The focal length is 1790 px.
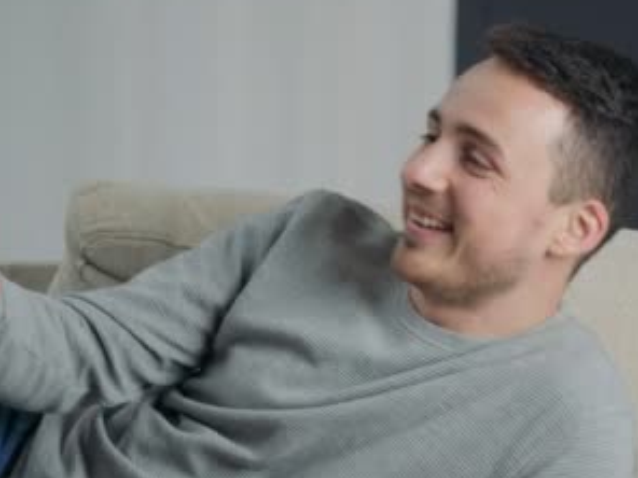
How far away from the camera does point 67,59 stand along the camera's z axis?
4494 millimetres

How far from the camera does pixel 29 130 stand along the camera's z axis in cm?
436

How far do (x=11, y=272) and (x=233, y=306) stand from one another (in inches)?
25.0

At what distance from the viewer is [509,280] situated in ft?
5.35

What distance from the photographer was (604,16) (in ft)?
15.5

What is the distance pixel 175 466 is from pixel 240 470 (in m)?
0.07

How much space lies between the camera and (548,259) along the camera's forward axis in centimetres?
166

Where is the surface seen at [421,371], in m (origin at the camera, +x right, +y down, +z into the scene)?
(0.09, 0.12, 1.62)

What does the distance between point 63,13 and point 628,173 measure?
2982mm

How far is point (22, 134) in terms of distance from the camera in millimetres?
4334

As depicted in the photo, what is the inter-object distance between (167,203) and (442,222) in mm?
540

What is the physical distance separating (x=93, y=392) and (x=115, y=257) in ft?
1.20

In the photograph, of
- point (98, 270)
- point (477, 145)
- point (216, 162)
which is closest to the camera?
point (477, 145)

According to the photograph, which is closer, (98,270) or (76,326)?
(76,326)

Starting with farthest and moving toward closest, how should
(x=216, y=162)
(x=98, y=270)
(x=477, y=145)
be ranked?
(x=216, y=162) → (x=98, y=270) → (x=477, y=145)

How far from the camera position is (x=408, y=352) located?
64.5 inches

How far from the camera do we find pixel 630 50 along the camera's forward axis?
4706mm

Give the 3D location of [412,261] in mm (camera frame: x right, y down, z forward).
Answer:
(84, 20, 1614)

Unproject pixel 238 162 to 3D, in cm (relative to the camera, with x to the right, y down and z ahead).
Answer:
(-22, -21, 499)

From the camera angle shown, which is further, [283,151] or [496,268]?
[283,151]

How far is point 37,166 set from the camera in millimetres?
4424

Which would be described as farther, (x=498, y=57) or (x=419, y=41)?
(x=419, y=41)

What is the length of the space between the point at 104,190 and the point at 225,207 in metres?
0.17
